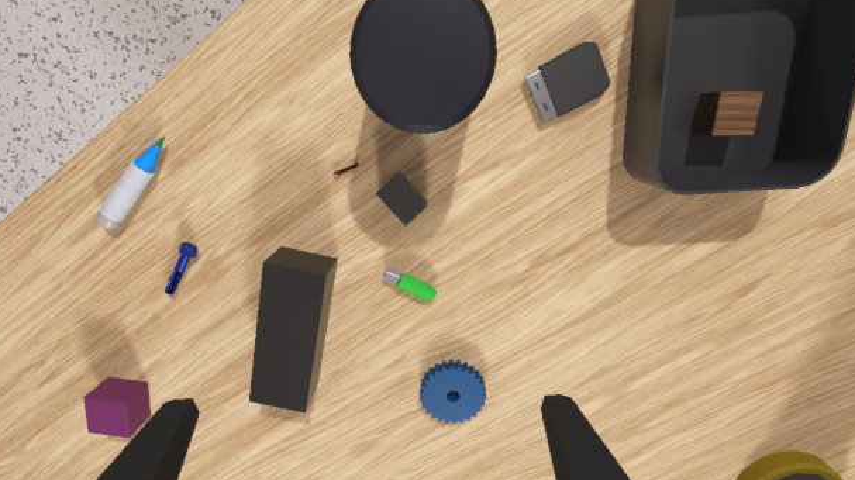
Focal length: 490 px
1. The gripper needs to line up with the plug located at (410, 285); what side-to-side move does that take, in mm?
10 mm right
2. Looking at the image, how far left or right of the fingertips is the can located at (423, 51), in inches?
0.7 in right
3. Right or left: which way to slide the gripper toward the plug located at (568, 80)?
right
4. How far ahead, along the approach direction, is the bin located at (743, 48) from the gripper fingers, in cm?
28.9 cm
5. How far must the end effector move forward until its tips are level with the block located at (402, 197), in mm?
248 mm
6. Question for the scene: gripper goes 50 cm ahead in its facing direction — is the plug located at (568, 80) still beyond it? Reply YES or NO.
NO
